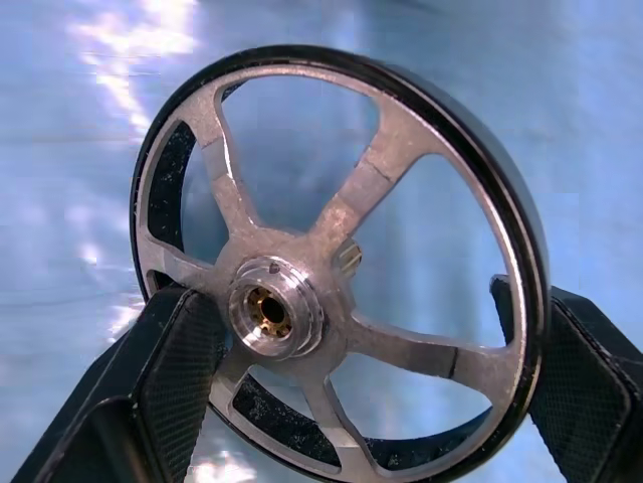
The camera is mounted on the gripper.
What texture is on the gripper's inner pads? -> a fine grid texture
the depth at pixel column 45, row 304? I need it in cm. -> 10.0 cm.
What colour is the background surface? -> The background surface is light blue.
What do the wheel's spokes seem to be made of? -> metal
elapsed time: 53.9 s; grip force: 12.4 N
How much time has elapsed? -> 53.9 s
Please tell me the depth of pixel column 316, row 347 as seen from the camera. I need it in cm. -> 8.0 cm.
